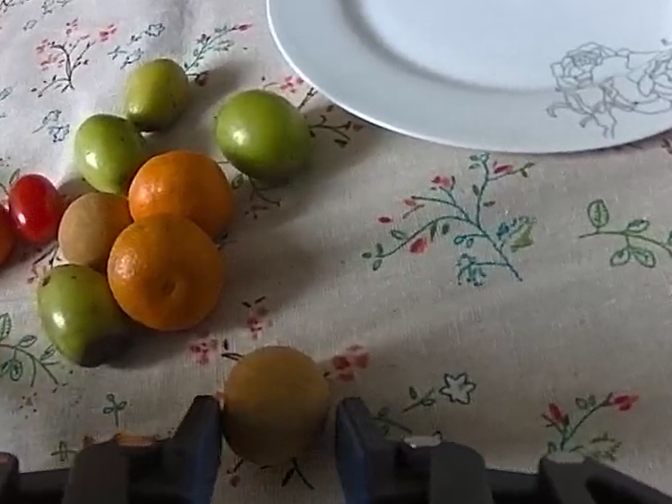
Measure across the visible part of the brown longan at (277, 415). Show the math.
Physical span: about 2.7 cm
Endpoints: (275, 346), (279, 463)
Span in pixels = sqrt((279 - 275)^2 + (463 - 346)^2) = 117 px
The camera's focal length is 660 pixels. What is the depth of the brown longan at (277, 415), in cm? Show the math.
Depth = focal length * physical span / span in pixels = 660 * 2.7 / 117 = 15.2 cm
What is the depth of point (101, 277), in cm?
20.0
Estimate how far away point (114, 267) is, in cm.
18.9
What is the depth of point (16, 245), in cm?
24.8
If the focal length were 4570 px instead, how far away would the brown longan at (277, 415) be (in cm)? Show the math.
Depth = focal length * physical span / span in pixels = 4570 * 2.7 / 117 = 105.5 cm
